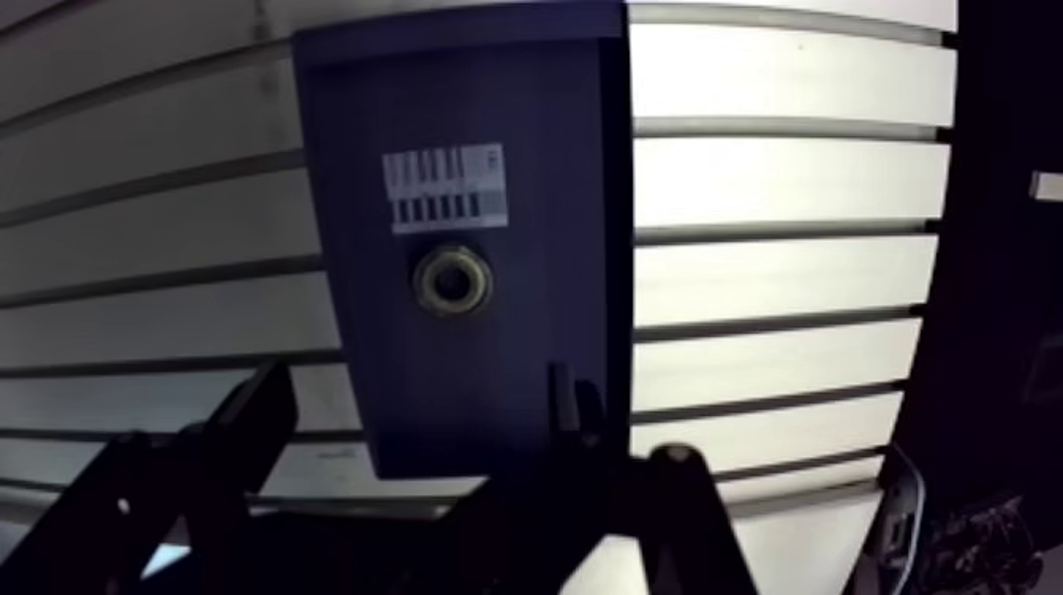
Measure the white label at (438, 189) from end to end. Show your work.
Physical size ≈ 5.0 cm
Edge pixels: (388, 193), (505, 184)
Size in pixels = √((505 - 388)² + (193 - 184)²) = 117 px
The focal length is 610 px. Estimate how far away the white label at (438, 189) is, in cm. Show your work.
Depth = focal length · physical size / size in pixels = 610 · 5.0 / 117 = 26.1 cm
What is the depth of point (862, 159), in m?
0.253
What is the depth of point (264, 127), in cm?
24.0
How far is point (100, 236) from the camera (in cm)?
25.8
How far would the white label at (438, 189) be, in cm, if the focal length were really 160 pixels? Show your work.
Depth = focal length · physical size / size in pixels = 160 · 5.0 / 117 = 6.8 cm
